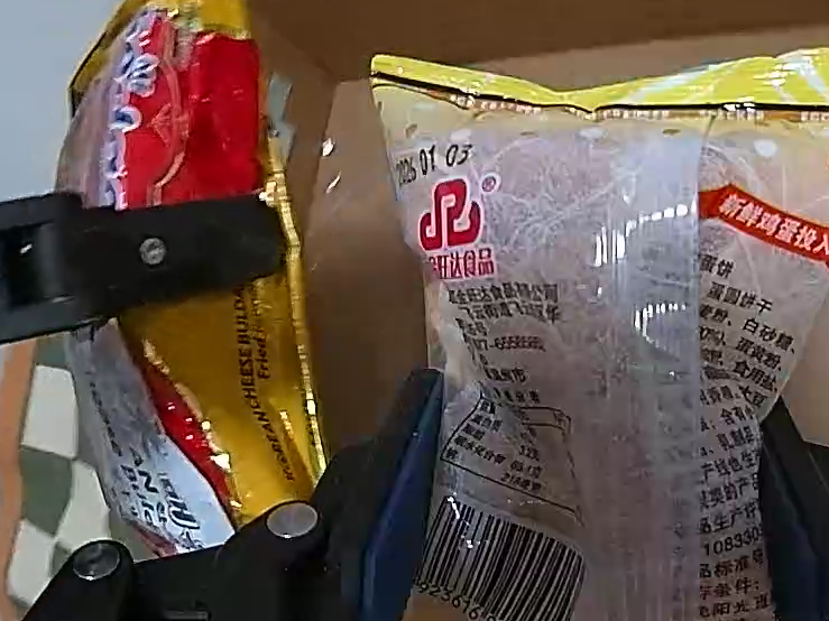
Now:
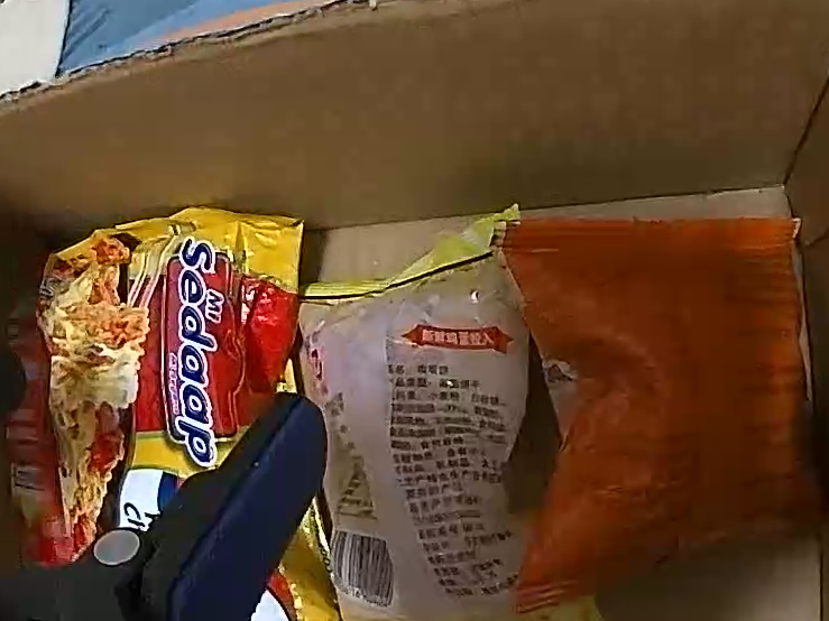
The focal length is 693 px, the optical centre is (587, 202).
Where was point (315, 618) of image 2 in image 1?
hidden
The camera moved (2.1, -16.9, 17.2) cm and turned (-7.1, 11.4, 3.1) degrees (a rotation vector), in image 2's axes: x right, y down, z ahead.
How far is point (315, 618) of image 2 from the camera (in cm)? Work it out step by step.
In image 1: hidden, so can't triangulate
Estimated depth ≈ 20.0 cm
